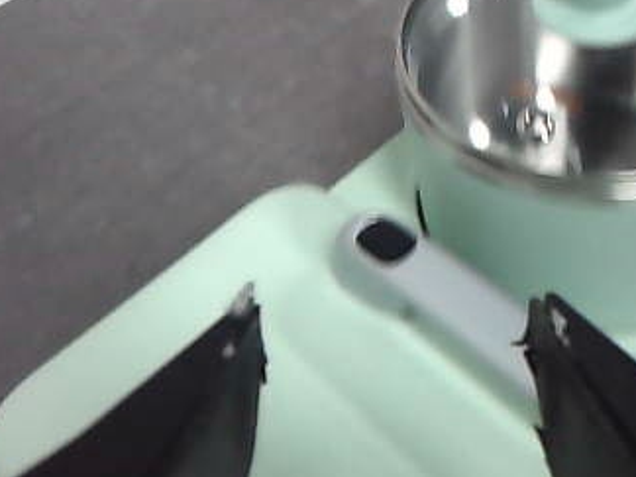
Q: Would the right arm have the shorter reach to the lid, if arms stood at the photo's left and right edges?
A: yes
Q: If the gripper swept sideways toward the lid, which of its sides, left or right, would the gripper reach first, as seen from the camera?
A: left
